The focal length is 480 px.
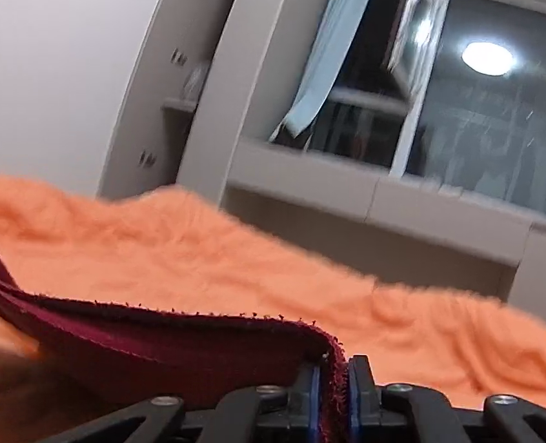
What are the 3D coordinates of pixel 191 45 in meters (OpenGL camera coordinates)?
(-0.480, 0.997, -2.569)

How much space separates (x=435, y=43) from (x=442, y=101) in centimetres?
37.4

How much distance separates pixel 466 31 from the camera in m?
2.74

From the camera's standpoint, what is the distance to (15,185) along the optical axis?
1.02 metres

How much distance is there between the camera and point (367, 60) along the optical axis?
9.033ft

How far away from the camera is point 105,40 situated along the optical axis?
204.2 cm

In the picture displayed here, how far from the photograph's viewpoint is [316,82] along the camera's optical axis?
2556 millimetres

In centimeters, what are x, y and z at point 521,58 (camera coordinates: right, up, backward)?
(154.2, 107.3, -263.0)

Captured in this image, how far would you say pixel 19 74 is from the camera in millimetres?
1690

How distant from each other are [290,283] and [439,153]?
1927 mm

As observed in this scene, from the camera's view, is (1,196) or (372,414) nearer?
(372,414)

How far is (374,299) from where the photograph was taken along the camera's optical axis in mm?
1108

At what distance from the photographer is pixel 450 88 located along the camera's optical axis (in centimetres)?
279.1

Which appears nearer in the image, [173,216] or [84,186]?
[173,216]

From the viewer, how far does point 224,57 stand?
7.748ft

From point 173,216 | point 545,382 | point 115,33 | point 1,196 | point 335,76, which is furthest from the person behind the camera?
point 335,76

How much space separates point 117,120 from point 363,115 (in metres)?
1.46

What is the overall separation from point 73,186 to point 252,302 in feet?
4.61

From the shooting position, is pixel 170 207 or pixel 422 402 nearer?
pixel 422 402

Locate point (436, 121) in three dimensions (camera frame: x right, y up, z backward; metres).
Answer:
(1.001, 0.633, -2.810)

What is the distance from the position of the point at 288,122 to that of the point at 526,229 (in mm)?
1249

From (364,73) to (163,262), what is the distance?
6.560ft

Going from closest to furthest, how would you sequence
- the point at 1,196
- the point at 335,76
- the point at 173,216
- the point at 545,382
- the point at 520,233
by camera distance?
the point at 545,382 < the point at 1,196 < the point at 173,216 < the point at 520,233 < the point at 335,76
